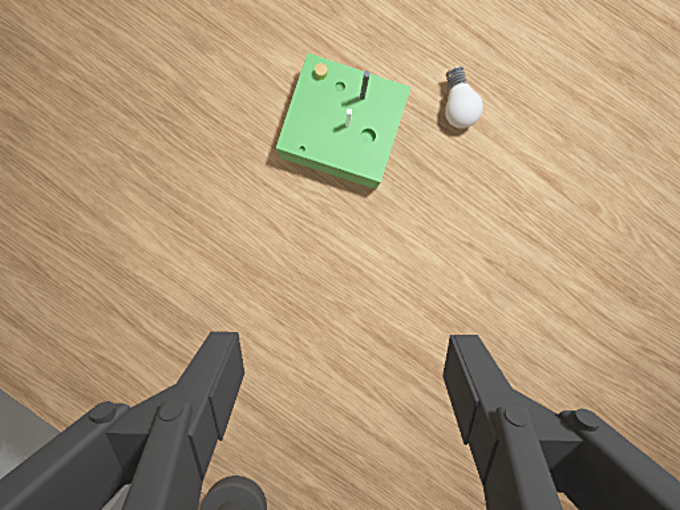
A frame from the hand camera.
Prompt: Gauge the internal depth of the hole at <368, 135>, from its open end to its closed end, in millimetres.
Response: 10

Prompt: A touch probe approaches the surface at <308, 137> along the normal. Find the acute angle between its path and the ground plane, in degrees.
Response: 90

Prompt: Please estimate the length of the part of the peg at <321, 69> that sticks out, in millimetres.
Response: 12

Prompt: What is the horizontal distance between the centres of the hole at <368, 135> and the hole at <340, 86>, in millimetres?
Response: 76

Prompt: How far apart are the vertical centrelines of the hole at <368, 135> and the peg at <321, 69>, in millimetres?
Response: 105

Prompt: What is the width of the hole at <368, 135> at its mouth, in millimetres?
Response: 21

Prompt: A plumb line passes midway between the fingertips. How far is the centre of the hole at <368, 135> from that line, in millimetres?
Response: 206

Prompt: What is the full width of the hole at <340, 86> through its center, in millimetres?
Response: 14

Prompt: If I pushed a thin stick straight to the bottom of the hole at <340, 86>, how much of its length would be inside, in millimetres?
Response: 6

